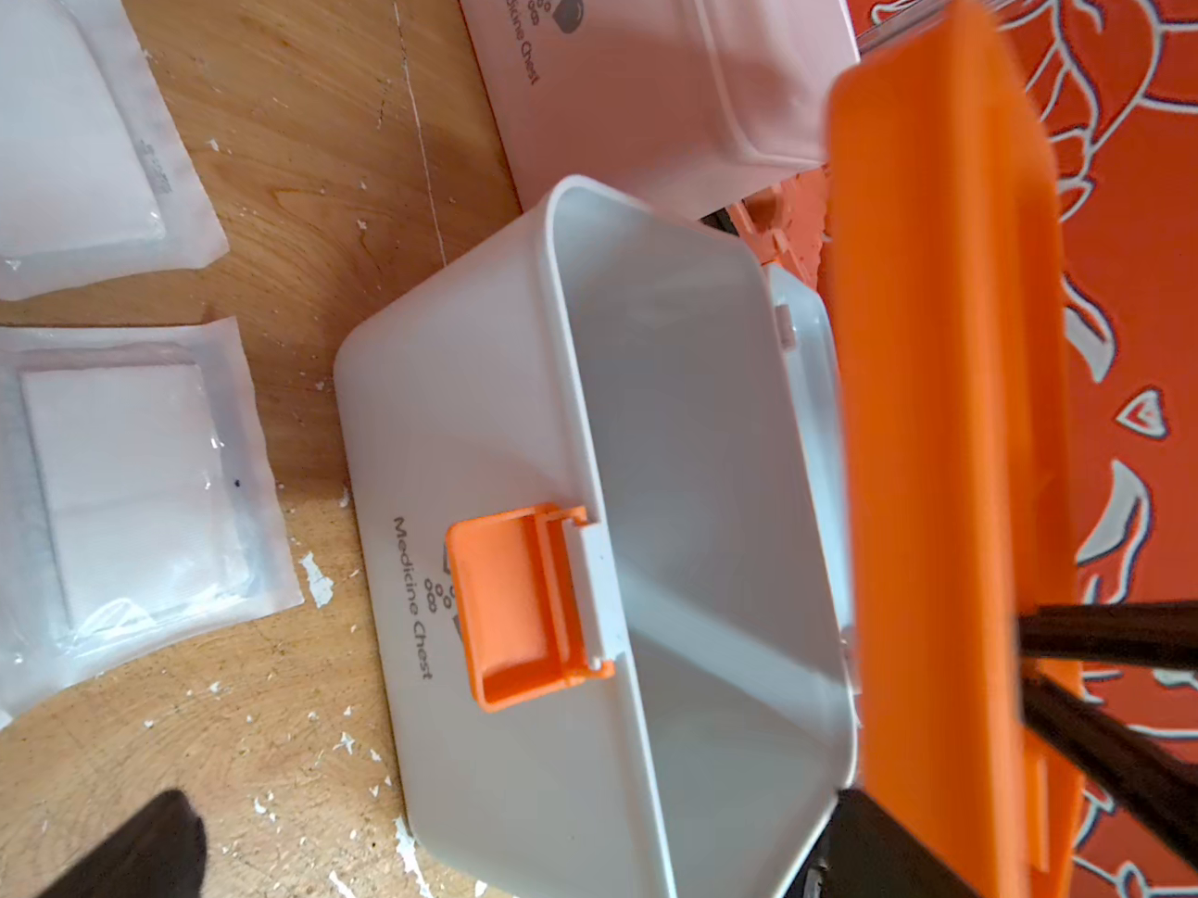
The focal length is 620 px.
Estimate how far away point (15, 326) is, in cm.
18.3
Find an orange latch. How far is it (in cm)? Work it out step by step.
Position in the image: (510, 549)
Edge pixels: (459, 619), (575, 597)
Apparent span = √((575 − 459)² + (619 − 597)²) = 118 px
True span ≈ 3.1 cm
Distance = focal length × true span / apparent span = 620 × 3.1 / 118 = 16.3 cm
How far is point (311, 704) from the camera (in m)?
0.229
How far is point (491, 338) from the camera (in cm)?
18.4
